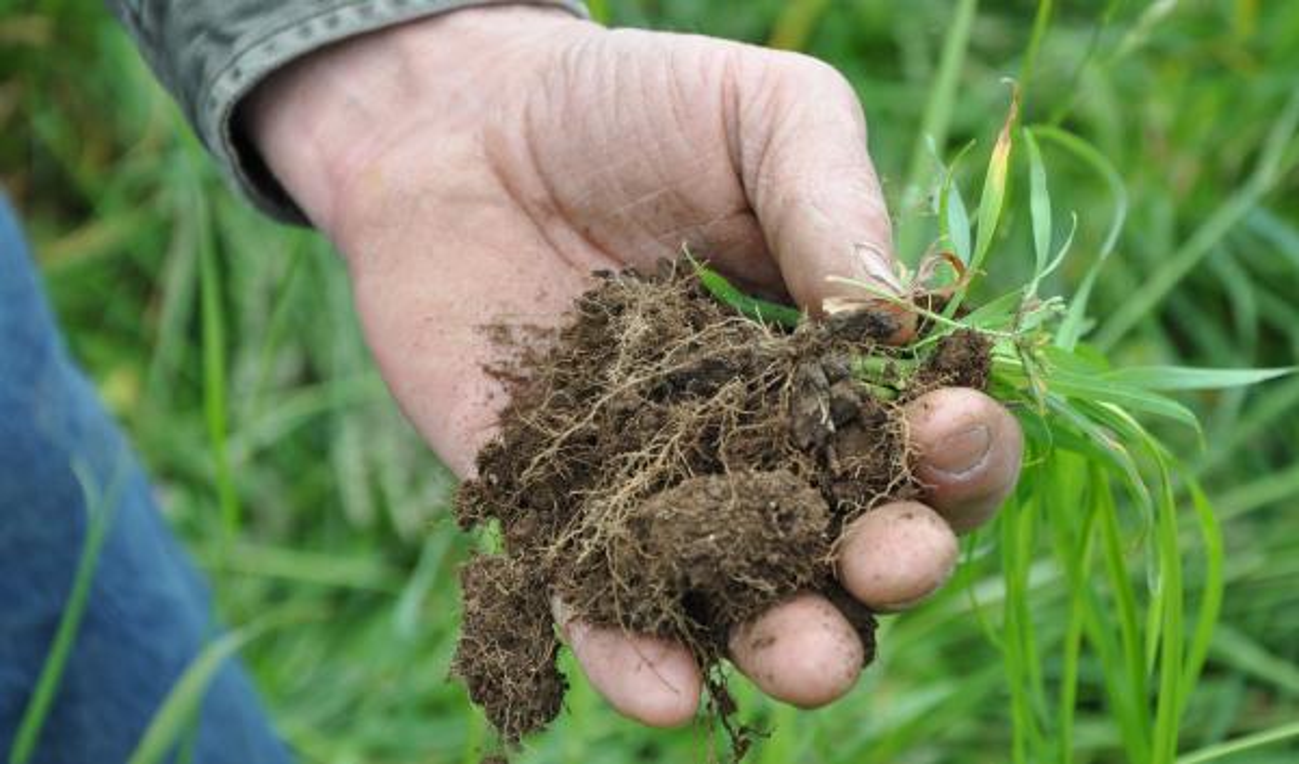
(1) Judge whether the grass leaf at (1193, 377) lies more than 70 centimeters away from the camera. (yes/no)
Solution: No.
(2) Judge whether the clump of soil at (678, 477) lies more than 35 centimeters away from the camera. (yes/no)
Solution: Yes.
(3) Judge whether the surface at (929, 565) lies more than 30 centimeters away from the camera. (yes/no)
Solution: Yes.
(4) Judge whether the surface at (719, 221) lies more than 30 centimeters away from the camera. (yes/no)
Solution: Yes.
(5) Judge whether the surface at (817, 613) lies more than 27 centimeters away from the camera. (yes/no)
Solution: Yes.
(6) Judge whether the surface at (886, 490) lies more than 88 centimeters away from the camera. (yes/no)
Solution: No.
